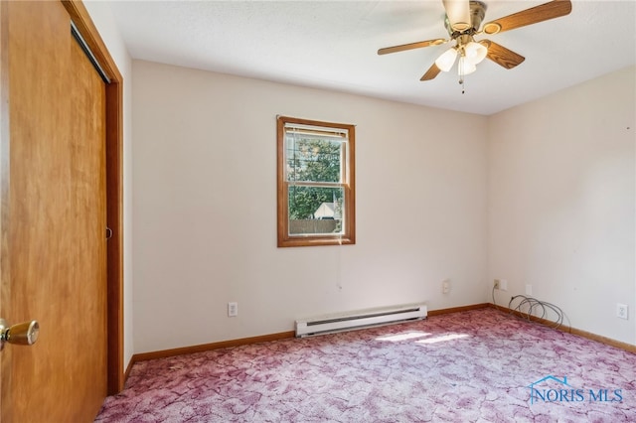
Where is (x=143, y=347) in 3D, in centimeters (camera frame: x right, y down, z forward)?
(-141, 110, 244)

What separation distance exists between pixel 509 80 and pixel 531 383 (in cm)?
258

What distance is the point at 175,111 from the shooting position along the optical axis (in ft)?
8.35

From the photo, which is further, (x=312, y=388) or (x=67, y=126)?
(x=312, y=388)

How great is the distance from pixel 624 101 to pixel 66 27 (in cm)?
397

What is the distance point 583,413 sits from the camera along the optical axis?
5.87 ft

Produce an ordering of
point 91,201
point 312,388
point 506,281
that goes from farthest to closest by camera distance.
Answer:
point 506,281 → point 312,388 → point 91,201

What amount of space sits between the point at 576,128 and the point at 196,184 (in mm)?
3683

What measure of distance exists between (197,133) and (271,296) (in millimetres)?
1615

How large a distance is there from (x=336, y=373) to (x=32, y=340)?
1972 mm

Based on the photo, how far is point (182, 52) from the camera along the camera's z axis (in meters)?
2.33

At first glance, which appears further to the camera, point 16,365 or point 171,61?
point 171,61

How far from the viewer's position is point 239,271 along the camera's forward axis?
2.74m

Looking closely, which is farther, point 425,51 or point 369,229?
point 369,229

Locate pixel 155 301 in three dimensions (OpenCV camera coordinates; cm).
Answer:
(-133, 74, 248)

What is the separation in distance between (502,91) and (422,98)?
0.78 metres

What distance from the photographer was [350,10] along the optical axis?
186 centimetres

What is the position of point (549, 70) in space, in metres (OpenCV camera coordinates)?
(2.03, -1.25, 2.66)

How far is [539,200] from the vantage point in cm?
333

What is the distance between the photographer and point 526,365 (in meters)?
2.36

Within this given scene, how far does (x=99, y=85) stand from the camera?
71.2 inches

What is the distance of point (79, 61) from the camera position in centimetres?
148

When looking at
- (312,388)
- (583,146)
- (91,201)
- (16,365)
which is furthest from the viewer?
(583,146)
